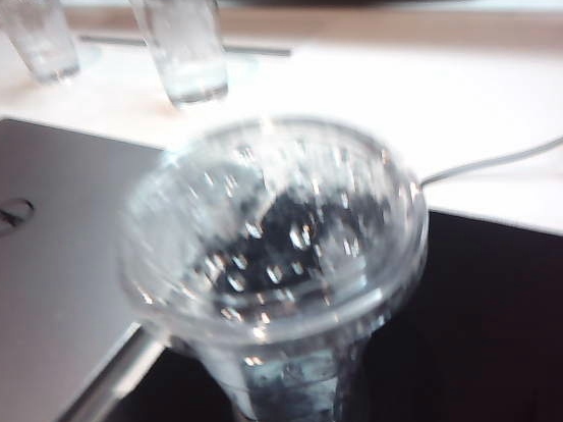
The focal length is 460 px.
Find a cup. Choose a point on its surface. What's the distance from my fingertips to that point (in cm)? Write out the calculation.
Where the fingertips would meet: pixel (199, 411), depth: about 9.6 cm
Cup: pixel (30, 15), depth: about 53.8 cm
Forward = object depth - fingertip depth = 53.8 - 9.6 = 44.2 cm
Right of the fingertips: about -23.7 cm
Down from the fingertips: about -28.6 cm
Distance = sqrt(forward^2 + right^2 + down^2) = sqrt(44.2^2 + (-23.7)^2 + (-28.6)^2) = 57.7 cm
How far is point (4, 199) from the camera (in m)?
0.37
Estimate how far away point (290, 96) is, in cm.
45.2
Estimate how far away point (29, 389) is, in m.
0.24
